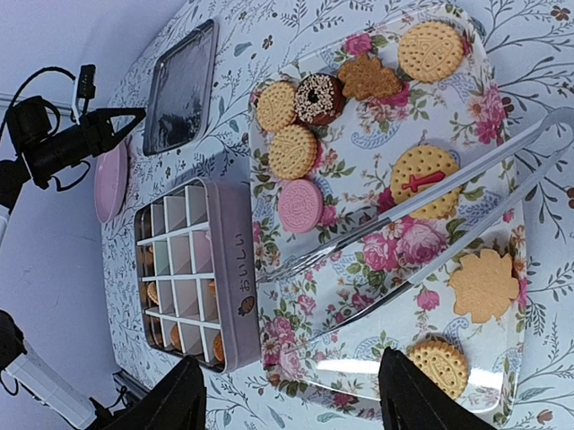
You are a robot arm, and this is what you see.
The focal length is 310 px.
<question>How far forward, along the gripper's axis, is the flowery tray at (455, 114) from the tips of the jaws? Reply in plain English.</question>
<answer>The forward offset of the flowery tray at (455, 114) from the gripper's fingertips along the gripper's axis is 12.1 cm.</answer>
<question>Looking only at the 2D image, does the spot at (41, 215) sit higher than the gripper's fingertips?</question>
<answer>Yes.</answer>
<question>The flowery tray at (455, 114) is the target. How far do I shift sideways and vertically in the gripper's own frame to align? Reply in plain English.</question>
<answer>The sideways and vertical offset from the gripper's axis to the flowery tray at (455, 114) is 10.8 cm to the right and 7.2 cm up.</answer>
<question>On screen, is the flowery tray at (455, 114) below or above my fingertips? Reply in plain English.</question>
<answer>The flowery tray at (455, 114) appears above the fingertips in the 2D image.</answer>
